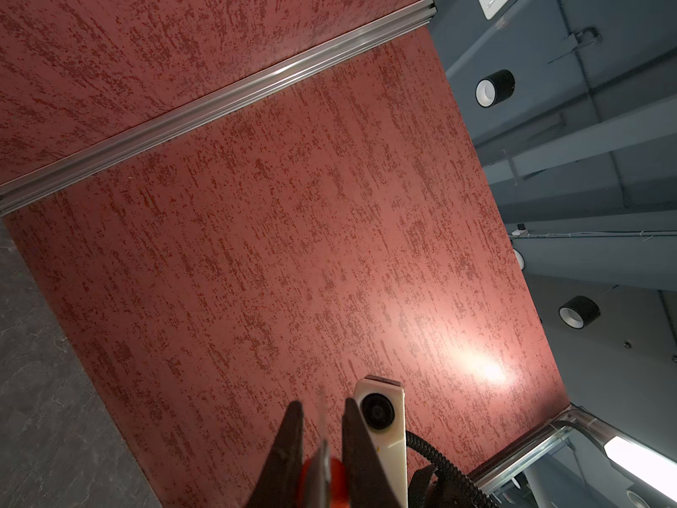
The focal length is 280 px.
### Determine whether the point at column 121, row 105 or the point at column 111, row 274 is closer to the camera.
The point at column 121, row 105

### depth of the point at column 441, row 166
695mm

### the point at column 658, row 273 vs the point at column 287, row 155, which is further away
The point at column 658, row 273

